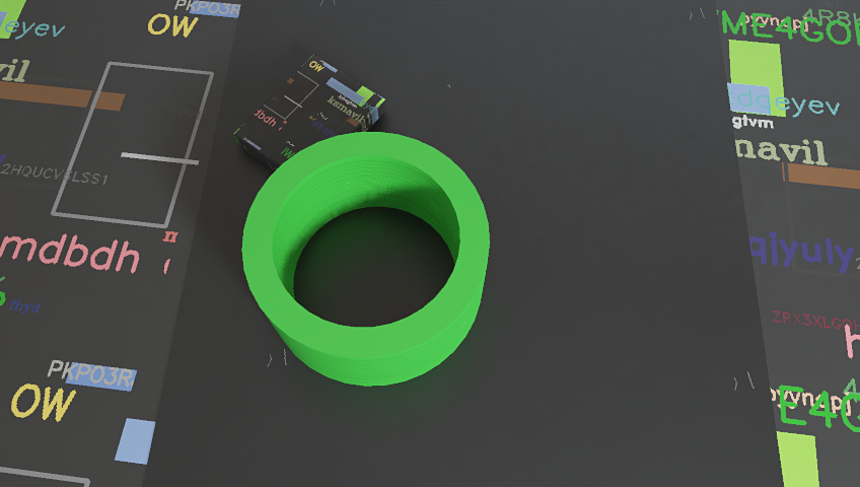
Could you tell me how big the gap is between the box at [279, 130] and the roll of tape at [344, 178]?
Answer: 0.6 cm
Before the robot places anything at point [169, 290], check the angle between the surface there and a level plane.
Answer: 0°
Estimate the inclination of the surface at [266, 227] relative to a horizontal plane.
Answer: 0°
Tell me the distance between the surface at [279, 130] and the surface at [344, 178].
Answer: 5.7 cm
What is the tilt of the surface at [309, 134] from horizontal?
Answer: 0°
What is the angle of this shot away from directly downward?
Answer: 24°
